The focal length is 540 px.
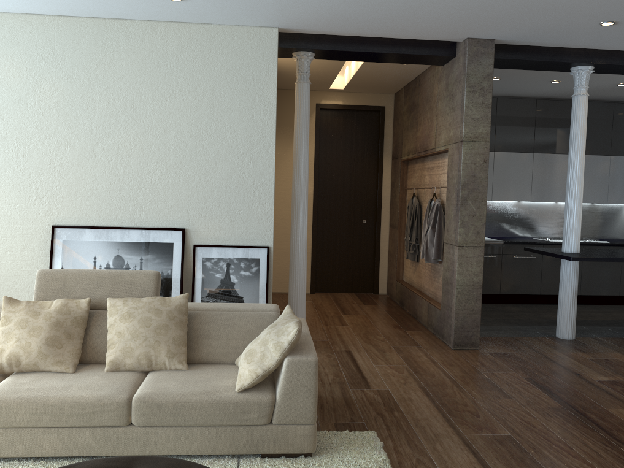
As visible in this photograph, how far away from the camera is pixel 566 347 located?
5.54m

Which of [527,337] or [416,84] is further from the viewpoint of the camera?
[416,84]

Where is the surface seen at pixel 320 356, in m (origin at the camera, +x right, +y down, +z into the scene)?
(0.08, 1.13, 4.99)

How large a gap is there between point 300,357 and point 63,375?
4.61 feet

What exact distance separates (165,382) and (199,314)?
1.85ft

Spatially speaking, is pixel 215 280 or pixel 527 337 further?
pixel 527 337

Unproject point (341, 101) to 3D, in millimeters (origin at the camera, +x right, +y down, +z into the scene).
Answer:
(432, -1943, 7974)

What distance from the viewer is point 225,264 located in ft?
16.6

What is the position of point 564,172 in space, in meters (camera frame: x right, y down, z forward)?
(3.75, -0.92, 8.09)

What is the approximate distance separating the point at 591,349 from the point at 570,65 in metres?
2.92

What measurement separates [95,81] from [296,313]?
2.90m

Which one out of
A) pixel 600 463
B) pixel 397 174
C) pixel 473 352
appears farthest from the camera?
pixel 397 174

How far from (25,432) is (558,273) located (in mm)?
7031

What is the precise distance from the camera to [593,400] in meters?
4.07

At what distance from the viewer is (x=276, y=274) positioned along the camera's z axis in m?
8.09

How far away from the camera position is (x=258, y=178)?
5058 millimetres

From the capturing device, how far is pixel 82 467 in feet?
7.14

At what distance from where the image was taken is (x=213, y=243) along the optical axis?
16.6ft

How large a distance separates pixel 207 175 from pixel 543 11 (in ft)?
10.3

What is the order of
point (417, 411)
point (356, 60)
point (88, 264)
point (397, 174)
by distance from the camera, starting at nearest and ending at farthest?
point (417, 411), point (88, 264), point (356, 60), point (397, 174)

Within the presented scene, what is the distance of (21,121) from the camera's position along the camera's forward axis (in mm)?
4847

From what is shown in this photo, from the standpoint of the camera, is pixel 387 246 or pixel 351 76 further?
pixel 387 246

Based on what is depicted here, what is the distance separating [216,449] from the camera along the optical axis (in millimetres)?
2965
